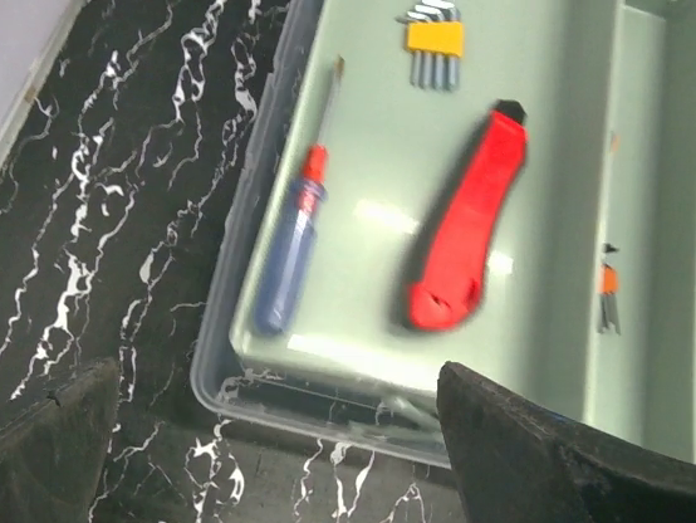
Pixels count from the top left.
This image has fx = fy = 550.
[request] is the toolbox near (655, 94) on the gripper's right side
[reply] Yes
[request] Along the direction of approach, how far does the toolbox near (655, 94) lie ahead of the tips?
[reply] 275 millimetres
